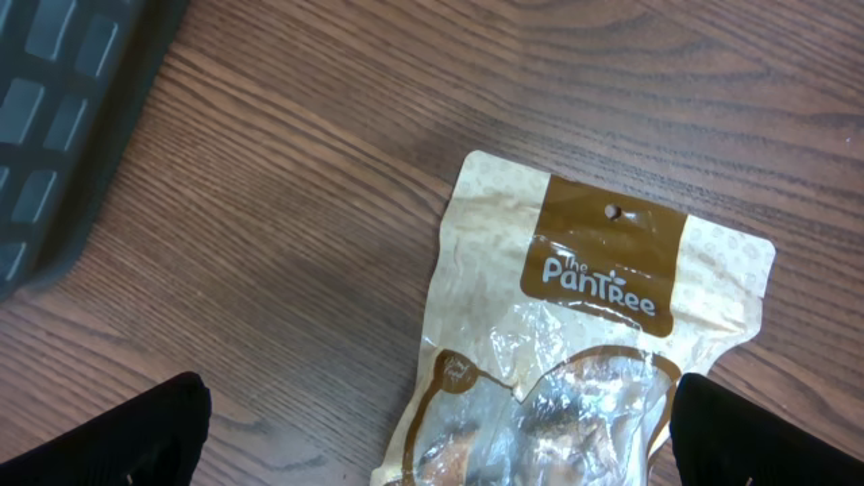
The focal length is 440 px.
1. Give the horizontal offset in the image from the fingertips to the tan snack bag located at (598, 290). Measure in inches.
right 3 in
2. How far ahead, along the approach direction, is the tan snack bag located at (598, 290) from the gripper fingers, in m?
0.10 m
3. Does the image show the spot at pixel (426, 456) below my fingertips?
yes
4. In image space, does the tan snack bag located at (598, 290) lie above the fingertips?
yes
